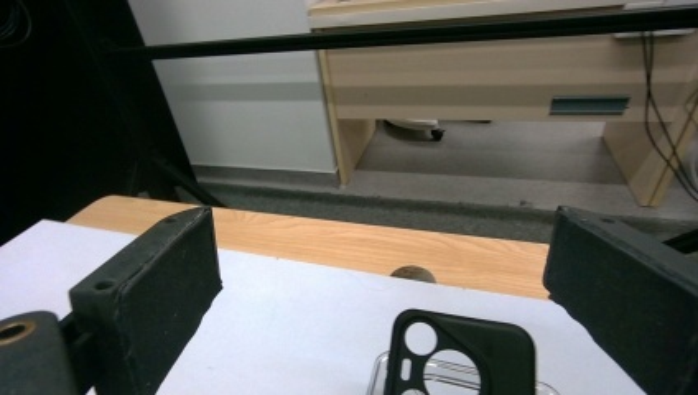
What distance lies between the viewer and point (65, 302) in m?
0.388

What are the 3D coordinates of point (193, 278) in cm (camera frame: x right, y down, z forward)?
(-3.6, 1.9, 8.2)

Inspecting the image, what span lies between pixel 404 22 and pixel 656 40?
702 mm

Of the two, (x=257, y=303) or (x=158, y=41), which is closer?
(x=257, y=303)

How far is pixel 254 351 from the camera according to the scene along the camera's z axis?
31.2cm

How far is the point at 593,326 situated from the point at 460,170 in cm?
165.6

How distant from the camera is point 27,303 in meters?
0.393

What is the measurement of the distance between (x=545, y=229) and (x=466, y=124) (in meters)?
0.928

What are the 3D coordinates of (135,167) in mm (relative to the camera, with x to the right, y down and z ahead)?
(-872, -129, 1465)

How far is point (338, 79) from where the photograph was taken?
4.525 ft

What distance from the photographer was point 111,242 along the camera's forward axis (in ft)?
1.534

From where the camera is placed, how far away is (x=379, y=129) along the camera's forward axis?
2123mm

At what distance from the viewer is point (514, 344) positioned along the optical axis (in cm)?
18.9

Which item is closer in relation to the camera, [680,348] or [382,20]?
[680,348]

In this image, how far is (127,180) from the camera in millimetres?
1499

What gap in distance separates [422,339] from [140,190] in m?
1.606

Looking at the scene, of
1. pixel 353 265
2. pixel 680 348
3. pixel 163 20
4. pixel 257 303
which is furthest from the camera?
pixel 163 20

